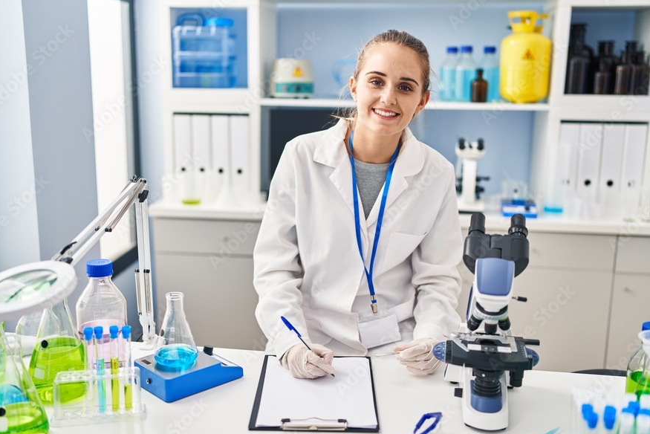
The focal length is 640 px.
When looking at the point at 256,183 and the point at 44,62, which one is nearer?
the point at 44,62

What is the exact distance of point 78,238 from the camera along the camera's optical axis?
1014mm

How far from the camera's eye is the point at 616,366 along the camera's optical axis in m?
2.72

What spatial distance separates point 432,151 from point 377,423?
0.89 meters

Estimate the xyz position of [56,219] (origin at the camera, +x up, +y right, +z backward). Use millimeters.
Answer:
(-9, -974, -2320)

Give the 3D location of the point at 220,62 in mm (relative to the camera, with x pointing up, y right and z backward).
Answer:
(697, -474, -2901)

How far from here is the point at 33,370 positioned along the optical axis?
122 centimetres

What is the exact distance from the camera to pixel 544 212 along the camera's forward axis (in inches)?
110

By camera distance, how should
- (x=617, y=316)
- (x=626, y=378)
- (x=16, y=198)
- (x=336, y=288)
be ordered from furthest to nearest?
(x=617, y=316) > (x=16, y=198) > (x=336, y=288) > (x=626, y=378)

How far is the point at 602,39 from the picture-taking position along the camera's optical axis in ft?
9.65

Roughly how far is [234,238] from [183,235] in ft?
0.76

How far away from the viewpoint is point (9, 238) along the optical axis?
218cm

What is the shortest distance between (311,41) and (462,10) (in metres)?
0.72

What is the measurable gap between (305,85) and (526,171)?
116 cm

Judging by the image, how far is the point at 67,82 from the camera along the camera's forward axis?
2.35m

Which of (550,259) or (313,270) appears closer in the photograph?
(313,270)

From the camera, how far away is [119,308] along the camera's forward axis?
1.27 m

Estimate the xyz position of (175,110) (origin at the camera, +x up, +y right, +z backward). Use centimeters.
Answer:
(48, -67, -288)

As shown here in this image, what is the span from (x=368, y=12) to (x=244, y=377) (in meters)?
2.19

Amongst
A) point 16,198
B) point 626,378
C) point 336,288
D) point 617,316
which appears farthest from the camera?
point 617,316

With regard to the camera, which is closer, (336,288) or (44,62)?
(336,288)

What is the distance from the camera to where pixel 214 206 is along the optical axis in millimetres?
2865

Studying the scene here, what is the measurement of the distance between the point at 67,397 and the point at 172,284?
1729 millimetres
